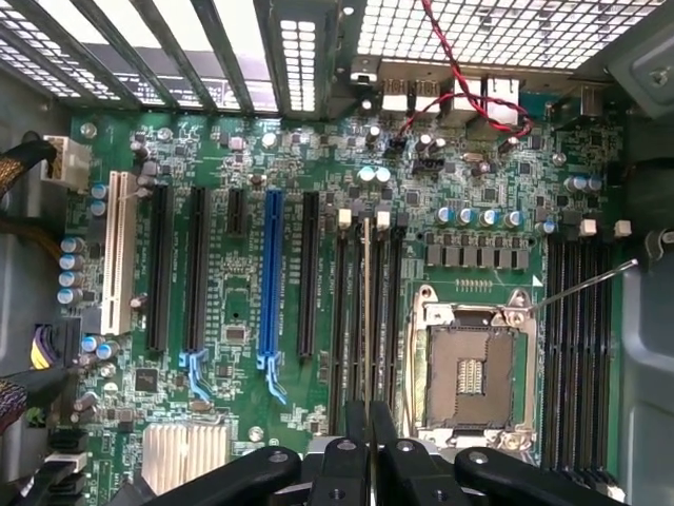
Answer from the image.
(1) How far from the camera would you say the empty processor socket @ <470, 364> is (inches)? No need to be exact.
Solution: About 9 inches.
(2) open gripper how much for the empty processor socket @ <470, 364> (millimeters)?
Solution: About 49 millimeters.
